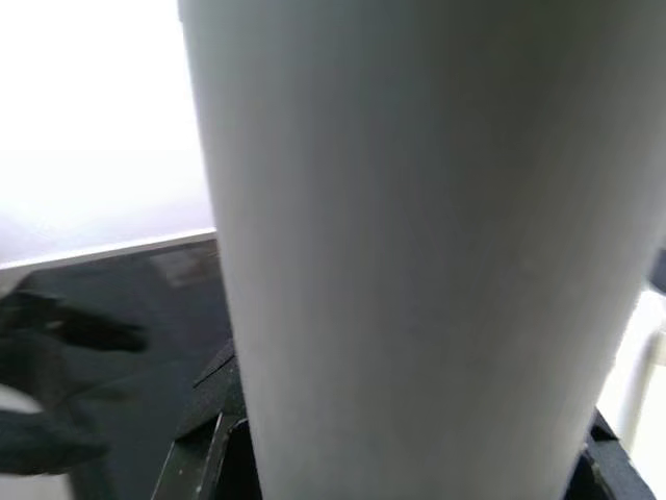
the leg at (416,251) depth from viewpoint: 4.4 cm
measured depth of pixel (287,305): 5.2 cm
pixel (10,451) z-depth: 18.3 cm
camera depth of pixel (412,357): 5.0 cm
